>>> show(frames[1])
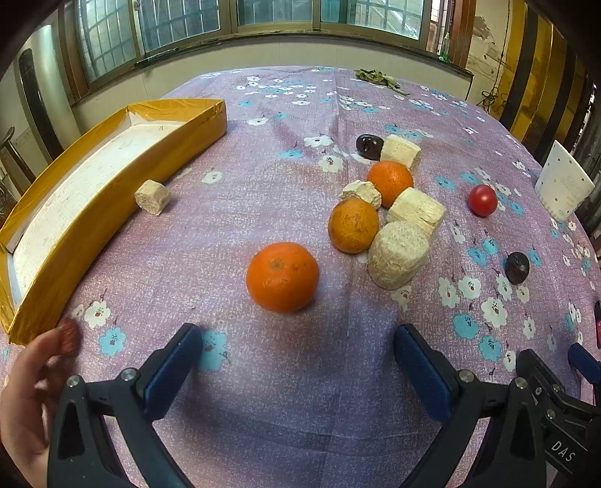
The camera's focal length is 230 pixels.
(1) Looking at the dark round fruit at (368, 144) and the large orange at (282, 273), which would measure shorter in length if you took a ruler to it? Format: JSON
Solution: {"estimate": "dark round fruit"}
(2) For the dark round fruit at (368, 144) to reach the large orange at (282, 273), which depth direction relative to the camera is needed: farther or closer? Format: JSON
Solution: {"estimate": "closer"}
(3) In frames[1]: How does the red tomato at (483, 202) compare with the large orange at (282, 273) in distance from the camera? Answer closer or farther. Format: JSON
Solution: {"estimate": "farther"}
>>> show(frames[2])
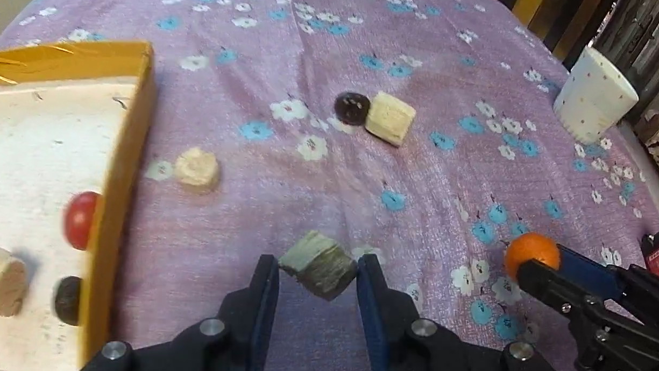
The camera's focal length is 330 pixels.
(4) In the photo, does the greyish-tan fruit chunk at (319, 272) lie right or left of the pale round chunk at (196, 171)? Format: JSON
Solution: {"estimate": "right"}
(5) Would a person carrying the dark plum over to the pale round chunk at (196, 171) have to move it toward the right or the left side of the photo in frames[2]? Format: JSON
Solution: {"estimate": "left"}
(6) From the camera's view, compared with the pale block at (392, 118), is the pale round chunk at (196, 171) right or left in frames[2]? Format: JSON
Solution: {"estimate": "left"}
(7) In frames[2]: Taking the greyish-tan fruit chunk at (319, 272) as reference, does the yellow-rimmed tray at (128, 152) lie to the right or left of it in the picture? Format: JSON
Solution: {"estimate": "left"}
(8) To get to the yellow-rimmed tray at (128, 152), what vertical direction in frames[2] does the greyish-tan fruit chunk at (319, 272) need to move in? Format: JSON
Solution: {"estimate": "up"}
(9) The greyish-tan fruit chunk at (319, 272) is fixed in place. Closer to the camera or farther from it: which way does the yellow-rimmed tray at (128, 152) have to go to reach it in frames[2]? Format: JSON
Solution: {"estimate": "closer"}
